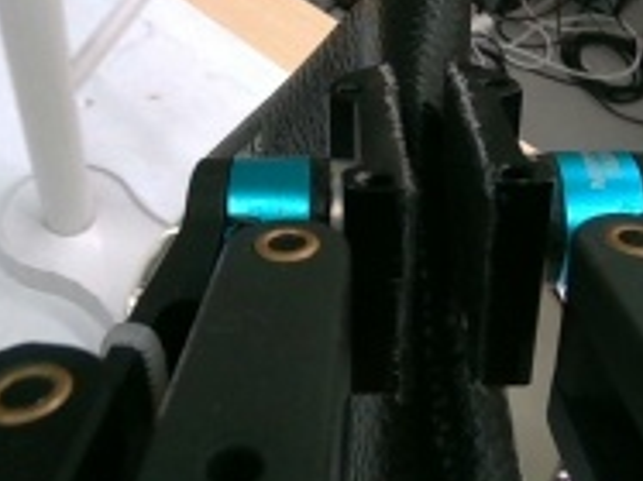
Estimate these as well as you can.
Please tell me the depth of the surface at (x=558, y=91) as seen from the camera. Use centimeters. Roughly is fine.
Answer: 142 centimeters
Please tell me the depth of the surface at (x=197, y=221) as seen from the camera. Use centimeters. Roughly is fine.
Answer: 9 centimeters
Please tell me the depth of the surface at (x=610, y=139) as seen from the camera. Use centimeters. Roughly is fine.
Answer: 135 centimeters
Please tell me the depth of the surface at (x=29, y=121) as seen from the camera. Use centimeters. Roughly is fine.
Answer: 26 centimeters
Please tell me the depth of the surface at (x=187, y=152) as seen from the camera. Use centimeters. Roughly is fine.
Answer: 36 centimeters
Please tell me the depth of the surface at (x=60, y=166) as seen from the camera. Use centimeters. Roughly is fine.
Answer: 28 centimeters
